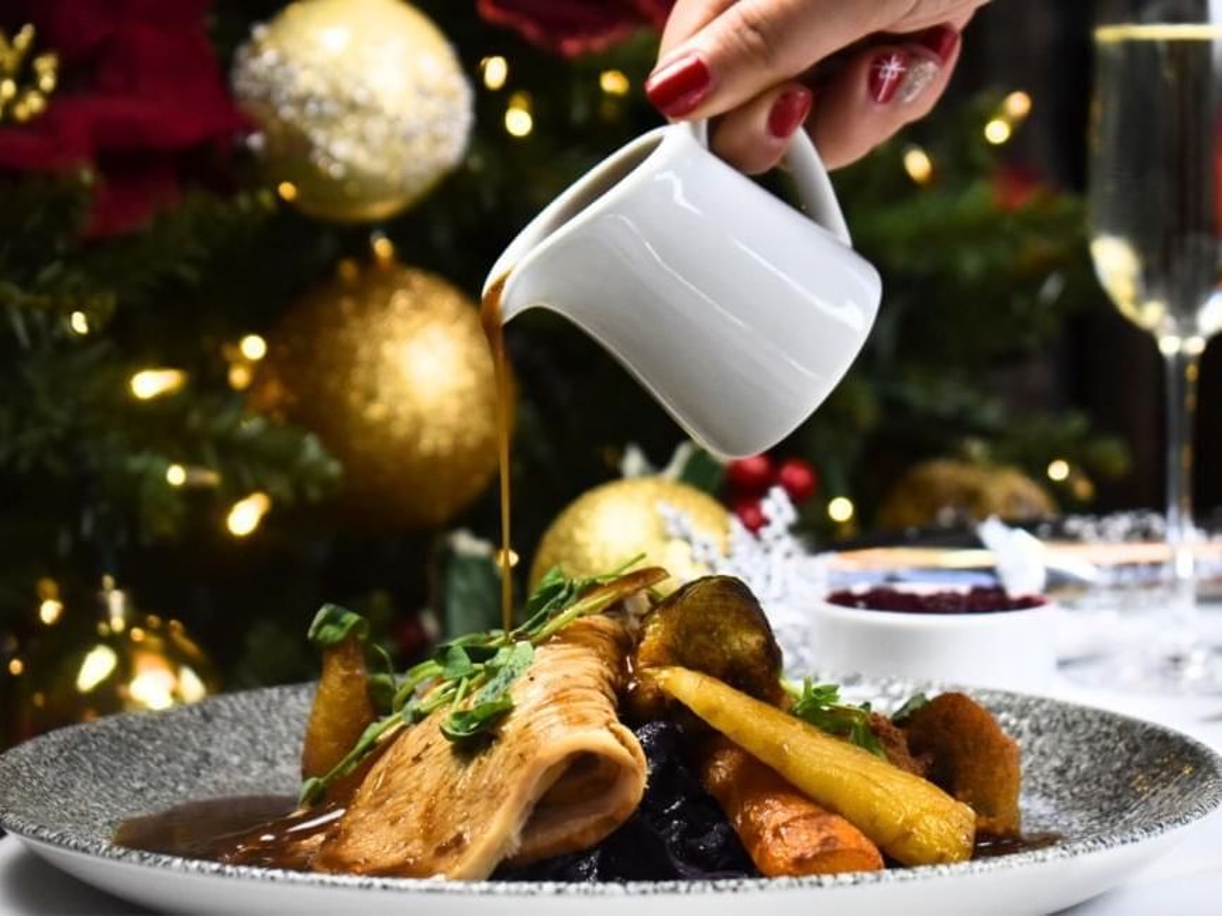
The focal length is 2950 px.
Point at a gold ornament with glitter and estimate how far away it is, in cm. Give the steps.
Position in the image: (389, 389)
Endpoints: (336, 279), (451, 516)
Apparent size = √((451 - 336)² + (516 - 279)²) = 263 px
Actual size ≈ 8.9 cm
Depth = focal length × actual size / apparent size = 2950 × 8.9 / 263 = 99.8 cm
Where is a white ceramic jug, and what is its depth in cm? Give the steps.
Position in the image: (702, 283)
Endpoints: (544, 210), (854, 354)
Apparent size = √((854 - 544)² + (354 - 210)²) = 342 px
Actual size ≈ 7.4 cm
Depth = focal length × actual size / apparent size = 2950 × 7.4 / 342 = 63.8 cm
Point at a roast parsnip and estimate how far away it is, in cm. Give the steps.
Position in the image: (835, 772)
Endpoints: (651, 671), (970, 851)
Apparent size = √((970 - 651)² + (851 - 671)²) = 366 px
Actual size ≈ 7.2 cm
Depth = focal length × actual size / apparent size = 2950 × 7.2 / 366 = 58.0 cm
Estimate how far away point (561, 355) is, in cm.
116.3
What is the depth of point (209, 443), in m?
0.92
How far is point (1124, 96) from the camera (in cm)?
86.4
